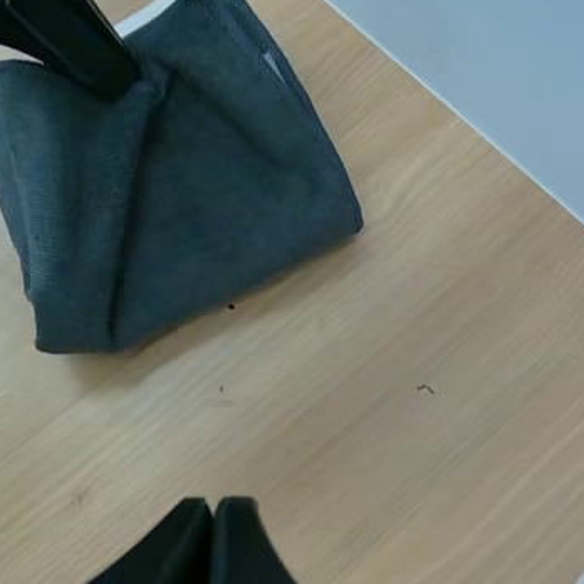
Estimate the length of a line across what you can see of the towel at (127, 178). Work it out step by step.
Real size ~ 18.9 cm
Edge pixels: (7, 228), (312, 104)
Size in the image = sqrt((312 - 7)**2 + (228 - 104)**2) = 329 px
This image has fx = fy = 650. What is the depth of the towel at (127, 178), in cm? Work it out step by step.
Depth = focal length * real size / size in the image = 650 * 18.9 / 329 = 37.3 cm
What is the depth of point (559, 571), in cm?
33.0
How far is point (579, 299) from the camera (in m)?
0.381
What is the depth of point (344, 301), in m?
0.378
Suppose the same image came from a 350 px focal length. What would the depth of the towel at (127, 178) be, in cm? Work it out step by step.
Depth = focal length * real size / size in the image = 350 * 18.9 / 329 = 20.1 cm
